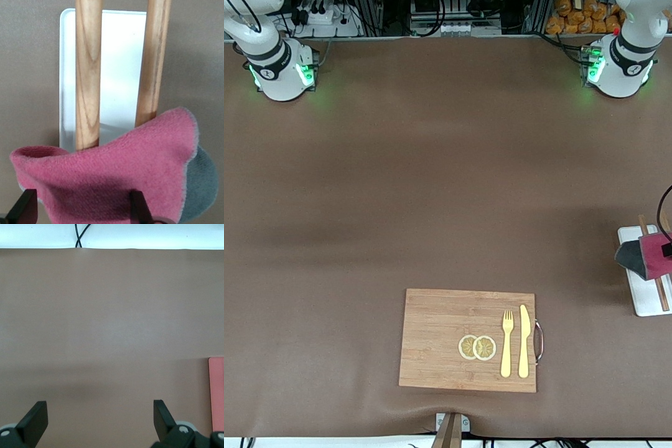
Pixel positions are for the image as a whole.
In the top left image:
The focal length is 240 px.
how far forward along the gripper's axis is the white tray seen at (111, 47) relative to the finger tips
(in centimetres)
around 10 cm

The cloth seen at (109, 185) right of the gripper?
yes

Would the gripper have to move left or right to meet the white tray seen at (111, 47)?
right

